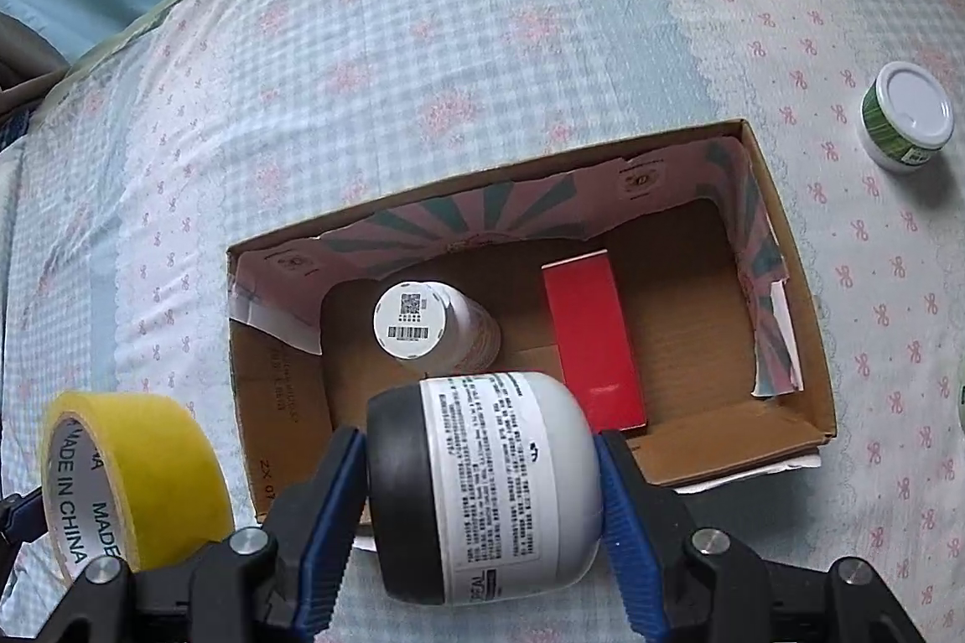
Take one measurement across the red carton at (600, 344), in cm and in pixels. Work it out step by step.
Actual size ~ 4.0 cm
Endpoints: (558, 356), (631, 337)
Size in the image = sqrt((631 - 558)**2 + (356 - 337)**2) = 75 px
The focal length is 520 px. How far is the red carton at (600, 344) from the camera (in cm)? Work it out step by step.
Depth = focal length * actual size / size in the image = 520 * 4.0 / 75 = 27.7 cm
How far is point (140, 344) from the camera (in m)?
0.42
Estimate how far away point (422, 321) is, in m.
0.24
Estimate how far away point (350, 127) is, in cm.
37.6
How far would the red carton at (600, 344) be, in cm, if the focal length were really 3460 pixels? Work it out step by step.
Depth = focal length * actual size / size in the image = 3460 * 4.0 / 75 = 184.5 cm
